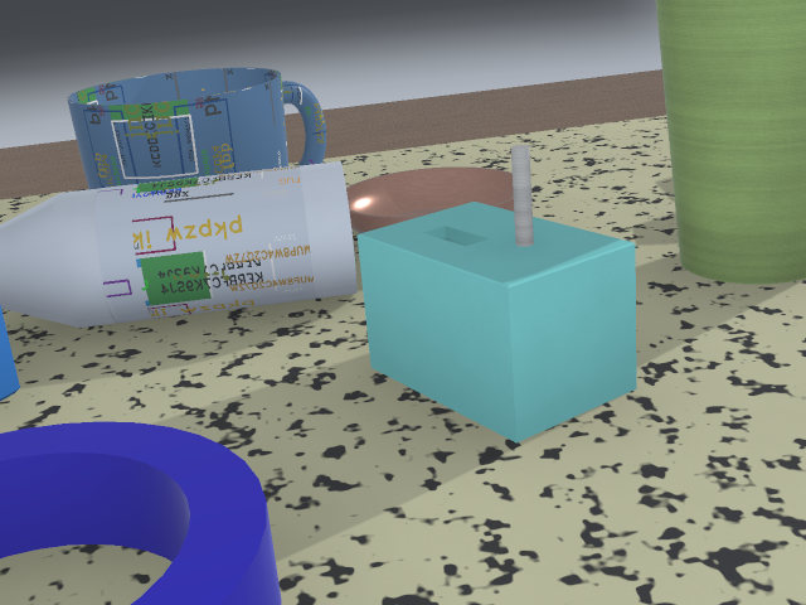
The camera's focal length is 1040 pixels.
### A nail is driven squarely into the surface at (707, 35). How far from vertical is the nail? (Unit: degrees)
approximately 85°

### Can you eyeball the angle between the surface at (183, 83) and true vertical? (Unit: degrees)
approximately 2°

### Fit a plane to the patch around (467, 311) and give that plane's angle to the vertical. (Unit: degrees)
approximately 0°

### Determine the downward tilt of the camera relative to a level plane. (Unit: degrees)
approximately 20°

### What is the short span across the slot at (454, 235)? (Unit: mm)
approximately 9 millimetres

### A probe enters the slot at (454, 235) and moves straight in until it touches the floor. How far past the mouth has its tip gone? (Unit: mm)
approximately 4 millimetres

